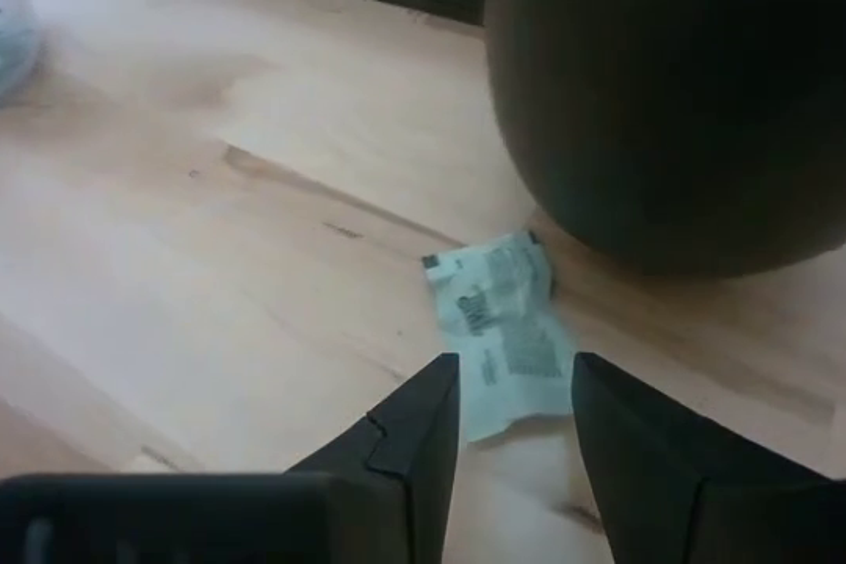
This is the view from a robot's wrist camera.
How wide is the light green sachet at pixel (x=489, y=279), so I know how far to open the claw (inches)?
~1.2 inches
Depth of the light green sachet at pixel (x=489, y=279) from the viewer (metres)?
~0.147 metres
